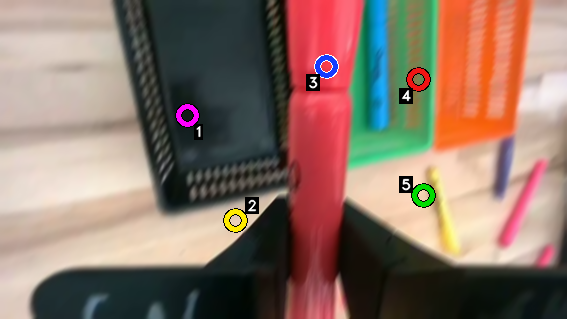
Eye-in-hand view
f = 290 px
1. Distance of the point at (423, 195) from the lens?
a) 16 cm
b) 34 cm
b
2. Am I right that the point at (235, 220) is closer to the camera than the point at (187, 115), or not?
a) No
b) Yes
a
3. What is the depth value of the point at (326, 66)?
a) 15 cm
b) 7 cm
b
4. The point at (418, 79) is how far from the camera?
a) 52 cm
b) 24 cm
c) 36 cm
b
